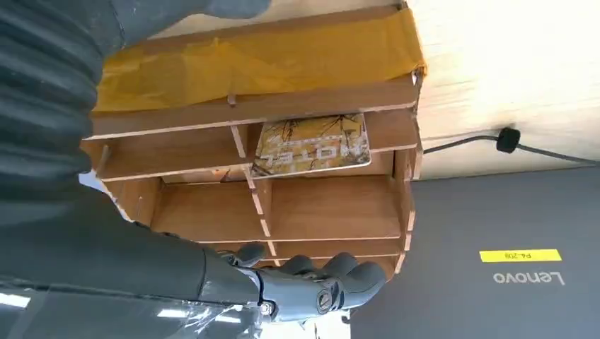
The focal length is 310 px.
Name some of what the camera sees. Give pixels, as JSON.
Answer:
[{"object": "card", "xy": [311, 145]}]

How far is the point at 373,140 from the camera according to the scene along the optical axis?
0.561 feet
